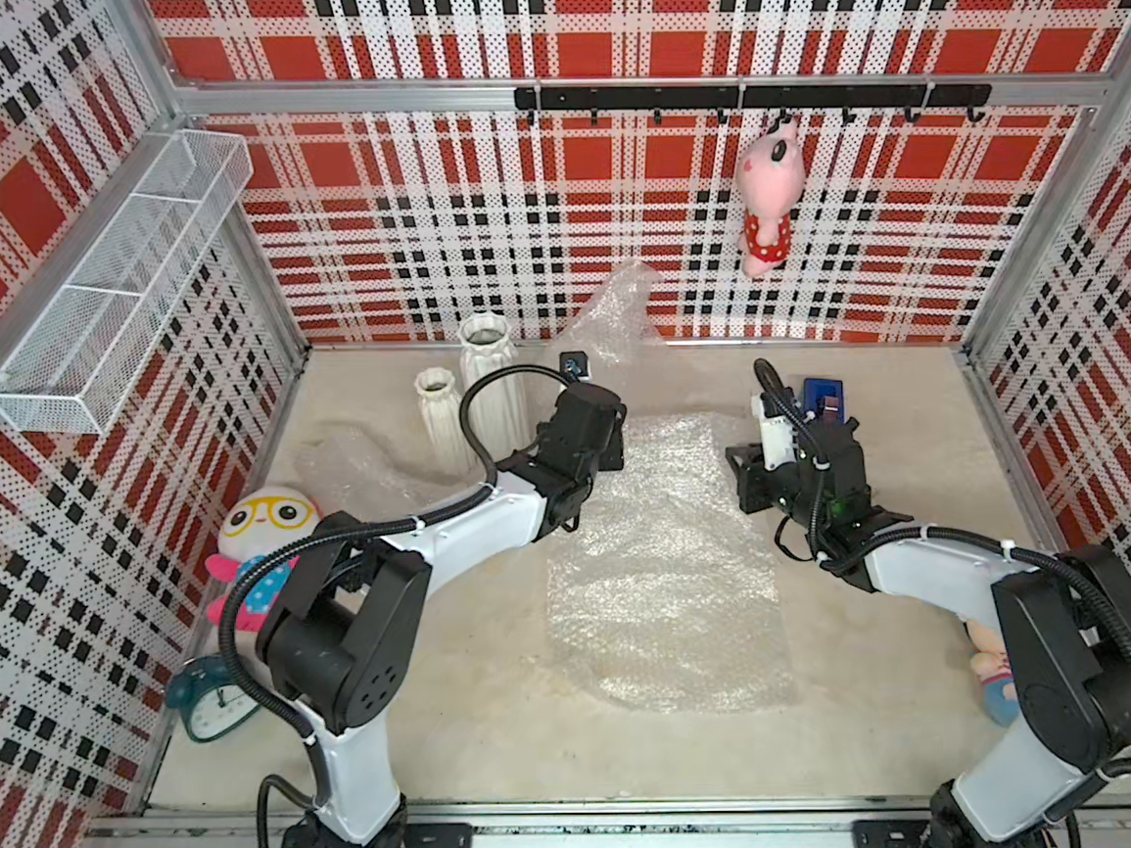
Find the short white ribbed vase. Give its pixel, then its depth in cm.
(438, 387), 96.0 cm
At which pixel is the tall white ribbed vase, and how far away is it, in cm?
(485, 335), 97.0 cm
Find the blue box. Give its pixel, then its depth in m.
(828, 399), 1.072 m
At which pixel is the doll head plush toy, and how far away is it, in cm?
(989, 661), 82.1 cm
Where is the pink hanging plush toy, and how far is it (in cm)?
(770, 169), 91.7 cm
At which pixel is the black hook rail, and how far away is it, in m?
(730, 100), 0.893 m
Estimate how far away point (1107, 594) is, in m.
0.494
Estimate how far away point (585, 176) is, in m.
1.036
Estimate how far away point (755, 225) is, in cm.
98.8
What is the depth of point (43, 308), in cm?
68.1
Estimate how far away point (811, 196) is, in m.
1.074
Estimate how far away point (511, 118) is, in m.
0.963
